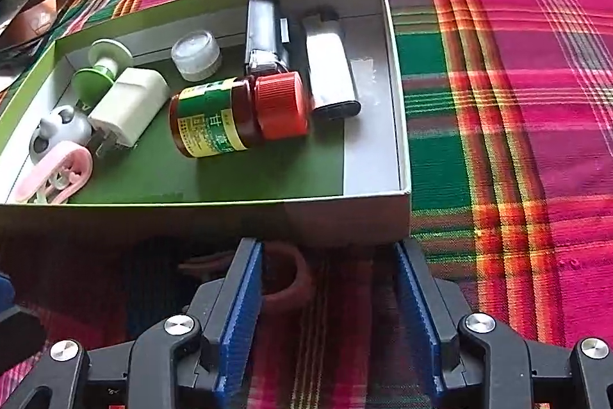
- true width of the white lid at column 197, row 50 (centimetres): 2.7
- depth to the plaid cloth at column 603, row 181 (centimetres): 13.3
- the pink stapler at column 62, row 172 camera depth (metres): 0.169
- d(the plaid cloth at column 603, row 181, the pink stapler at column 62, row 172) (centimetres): 25.2
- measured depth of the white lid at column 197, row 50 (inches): 8.0
